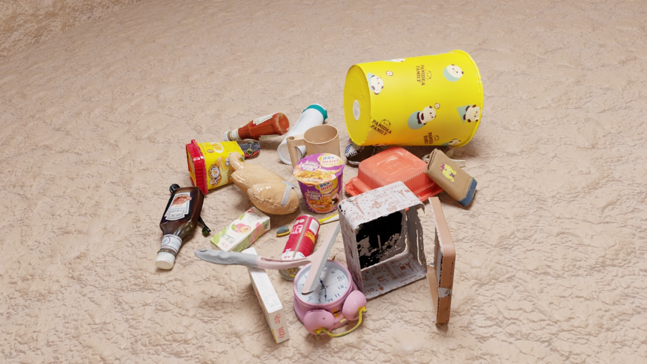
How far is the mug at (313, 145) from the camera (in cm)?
111.6
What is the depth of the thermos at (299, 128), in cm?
124.3
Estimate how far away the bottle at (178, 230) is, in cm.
99.4
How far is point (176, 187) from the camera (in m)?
1.06
